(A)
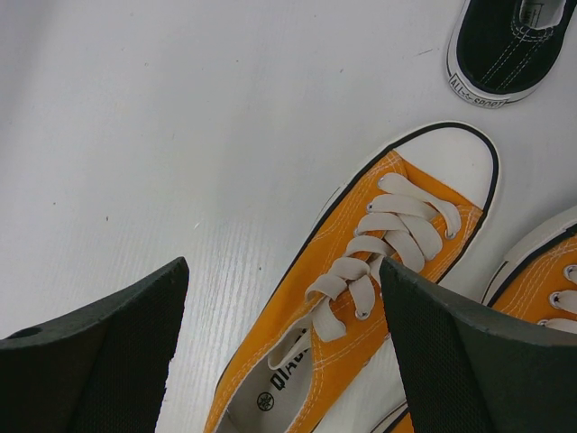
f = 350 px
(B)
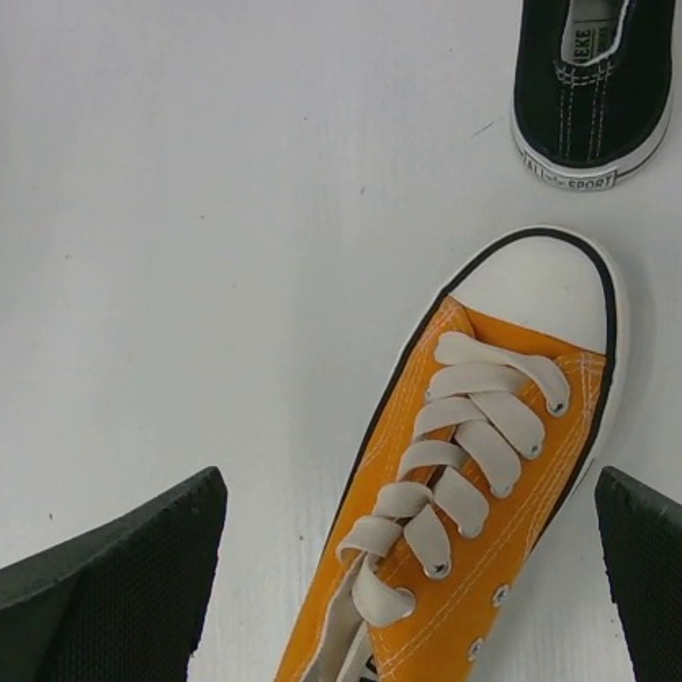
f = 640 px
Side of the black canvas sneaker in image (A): right.
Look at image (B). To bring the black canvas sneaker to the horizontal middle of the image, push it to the left.
